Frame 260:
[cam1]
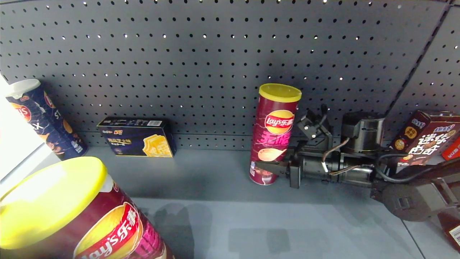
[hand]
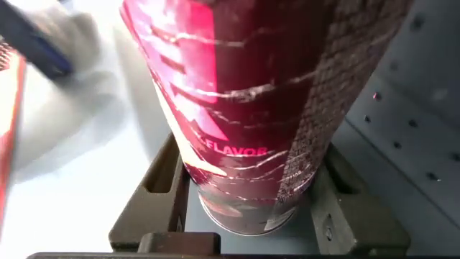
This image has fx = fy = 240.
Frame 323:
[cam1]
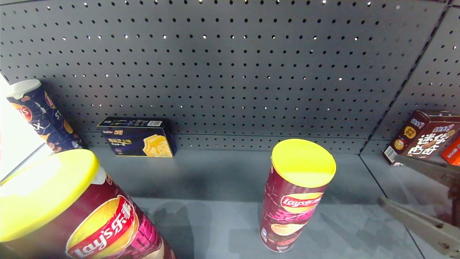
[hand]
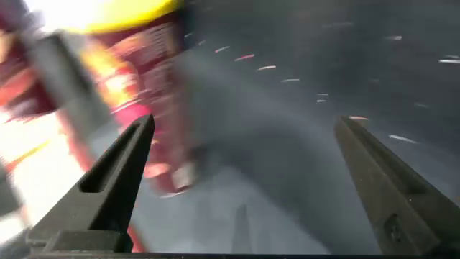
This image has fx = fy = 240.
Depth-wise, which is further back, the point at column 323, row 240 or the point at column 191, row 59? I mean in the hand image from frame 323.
the point at column 191, row 59
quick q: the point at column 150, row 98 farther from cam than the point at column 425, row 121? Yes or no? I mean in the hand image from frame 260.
yes
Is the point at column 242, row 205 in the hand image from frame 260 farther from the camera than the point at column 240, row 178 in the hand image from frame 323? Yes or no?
no
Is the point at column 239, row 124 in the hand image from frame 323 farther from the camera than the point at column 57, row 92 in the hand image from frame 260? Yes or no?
yes
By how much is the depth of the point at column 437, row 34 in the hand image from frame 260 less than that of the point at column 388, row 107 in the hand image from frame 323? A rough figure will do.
18 centimetres
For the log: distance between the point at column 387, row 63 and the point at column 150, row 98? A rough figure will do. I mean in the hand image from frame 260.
21 centimetres
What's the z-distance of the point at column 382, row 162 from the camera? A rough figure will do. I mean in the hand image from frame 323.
9 centimetres
